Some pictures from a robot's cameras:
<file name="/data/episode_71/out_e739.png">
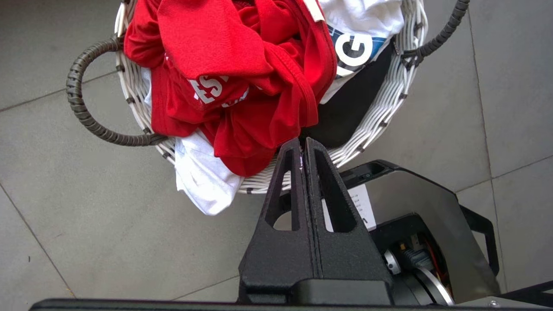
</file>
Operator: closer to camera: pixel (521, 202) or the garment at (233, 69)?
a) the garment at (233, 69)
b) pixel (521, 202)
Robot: a
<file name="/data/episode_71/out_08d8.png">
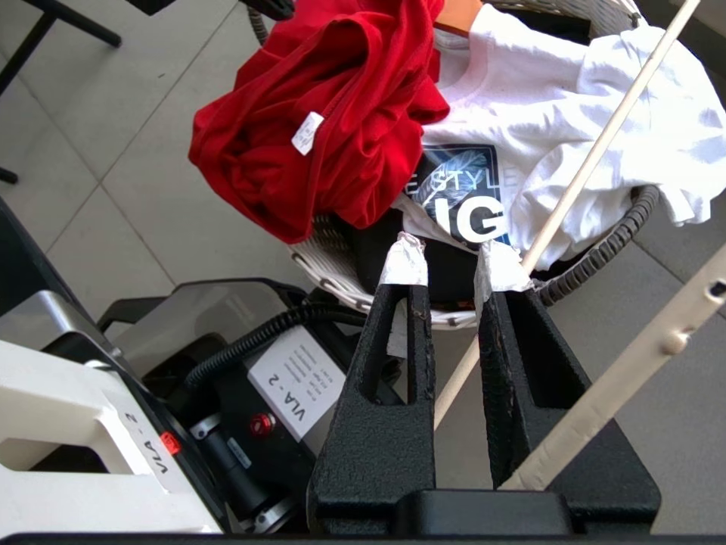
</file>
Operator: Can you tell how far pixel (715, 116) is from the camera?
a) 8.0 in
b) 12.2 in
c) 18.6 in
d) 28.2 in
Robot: b
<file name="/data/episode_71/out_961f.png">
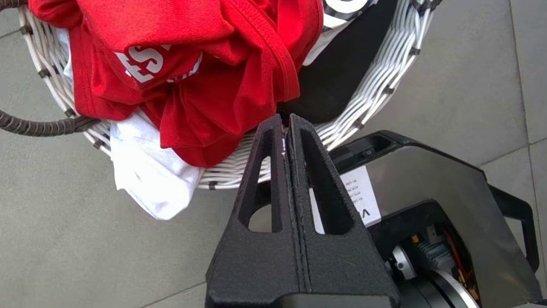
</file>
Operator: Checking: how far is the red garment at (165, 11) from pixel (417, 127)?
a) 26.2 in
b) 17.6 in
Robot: a
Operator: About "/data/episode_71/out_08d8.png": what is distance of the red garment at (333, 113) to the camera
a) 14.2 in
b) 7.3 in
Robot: a
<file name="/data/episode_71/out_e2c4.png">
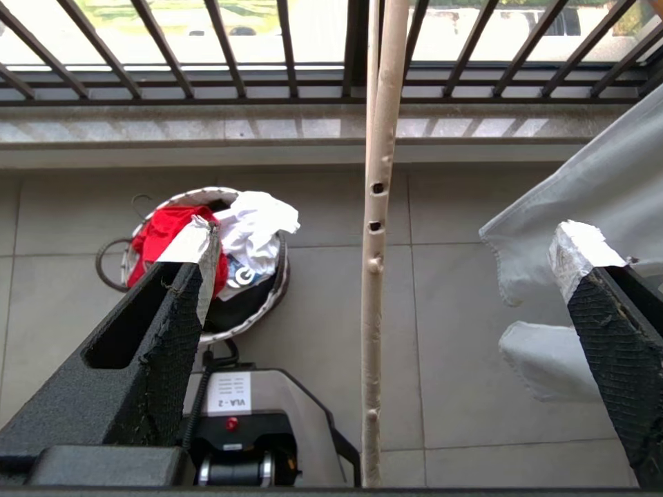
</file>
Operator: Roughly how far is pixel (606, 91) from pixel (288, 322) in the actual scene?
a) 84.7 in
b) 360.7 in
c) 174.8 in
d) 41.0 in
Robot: d
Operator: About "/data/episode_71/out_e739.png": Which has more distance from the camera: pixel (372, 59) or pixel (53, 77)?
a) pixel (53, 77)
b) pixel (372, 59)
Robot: a
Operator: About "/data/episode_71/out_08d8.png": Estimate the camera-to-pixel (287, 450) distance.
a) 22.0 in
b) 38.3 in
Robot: a
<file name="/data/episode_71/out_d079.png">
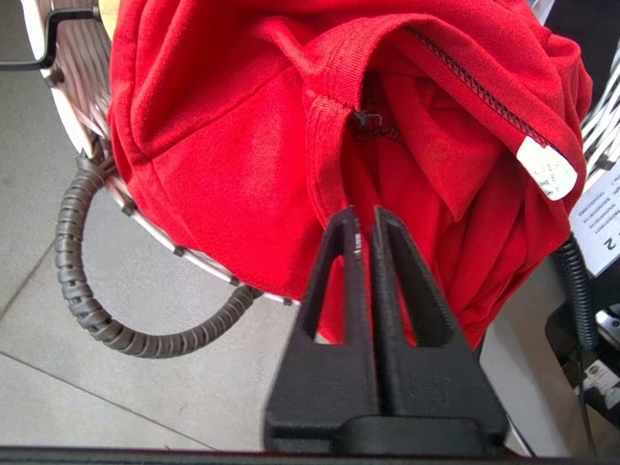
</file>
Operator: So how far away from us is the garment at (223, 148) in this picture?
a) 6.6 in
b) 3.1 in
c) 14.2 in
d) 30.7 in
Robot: a
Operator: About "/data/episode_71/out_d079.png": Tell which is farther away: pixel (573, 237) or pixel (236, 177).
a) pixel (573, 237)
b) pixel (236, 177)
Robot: a
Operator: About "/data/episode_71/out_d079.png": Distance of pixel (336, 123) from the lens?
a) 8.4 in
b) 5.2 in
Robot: b
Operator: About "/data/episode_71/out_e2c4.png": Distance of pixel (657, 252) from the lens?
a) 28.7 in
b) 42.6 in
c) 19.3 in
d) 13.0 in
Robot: c
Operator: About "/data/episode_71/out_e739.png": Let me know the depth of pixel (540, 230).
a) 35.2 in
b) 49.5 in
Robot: a
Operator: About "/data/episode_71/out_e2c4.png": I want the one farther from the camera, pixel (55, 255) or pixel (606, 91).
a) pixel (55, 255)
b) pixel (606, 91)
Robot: a
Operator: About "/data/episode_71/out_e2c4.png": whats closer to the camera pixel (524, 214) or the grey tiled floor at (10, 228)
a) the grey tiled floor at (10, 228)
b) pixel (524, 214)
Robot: b
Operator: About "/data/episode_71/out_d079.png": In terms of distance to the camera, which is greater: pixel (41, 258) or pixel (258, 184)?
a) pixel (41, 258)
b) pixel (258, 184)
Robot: a
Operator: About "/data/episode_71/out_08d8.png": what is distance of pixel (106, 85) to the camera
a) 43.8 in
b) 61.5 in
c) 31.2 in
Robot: a
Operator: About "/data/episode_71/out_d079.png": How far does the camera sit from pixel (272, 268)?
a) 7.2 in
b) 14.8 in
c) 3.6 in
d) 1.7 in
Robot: a
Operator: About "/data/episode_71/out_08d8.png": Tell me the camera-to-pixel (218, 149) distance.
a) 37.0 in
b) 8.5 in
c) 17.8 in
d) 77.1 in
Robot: c
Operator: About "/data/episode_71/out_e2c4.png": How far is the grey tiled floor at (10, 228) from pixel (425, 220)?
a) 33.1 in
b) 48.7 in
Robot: b
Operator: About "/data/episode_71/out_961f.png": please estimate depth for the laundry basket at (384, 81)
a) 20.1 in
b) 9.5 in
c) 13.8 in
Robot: c
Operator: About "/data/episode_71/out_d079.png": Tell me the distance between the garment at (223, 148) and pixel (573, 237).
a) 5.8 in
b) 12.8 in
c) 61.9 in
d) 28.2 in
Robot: b
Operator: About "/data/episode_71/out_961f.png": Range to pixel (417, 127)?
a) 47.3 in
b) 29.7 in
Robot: b
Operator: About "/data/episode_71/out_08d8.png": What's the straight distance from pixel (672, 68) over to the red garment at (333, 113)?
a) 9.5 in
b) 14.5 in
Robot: a
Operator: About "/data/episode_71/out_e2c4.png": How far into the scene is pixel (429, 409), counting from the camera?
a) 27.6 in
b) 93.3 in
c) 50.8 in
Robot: c
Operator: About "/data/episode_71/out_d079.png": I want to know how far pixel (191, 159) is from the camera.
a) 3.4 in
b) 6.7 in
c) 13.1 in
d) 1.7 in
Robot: b
